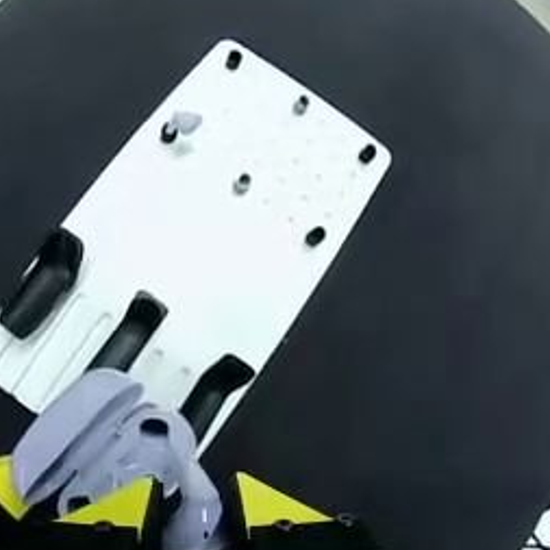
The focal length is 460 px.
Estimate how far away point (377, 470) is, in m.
0.302
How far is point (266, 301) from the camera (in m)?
0.295
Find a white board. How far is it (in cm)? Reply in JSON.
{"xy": [166, 222], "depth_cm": 29.1}
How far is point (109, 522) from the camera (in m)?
0.096
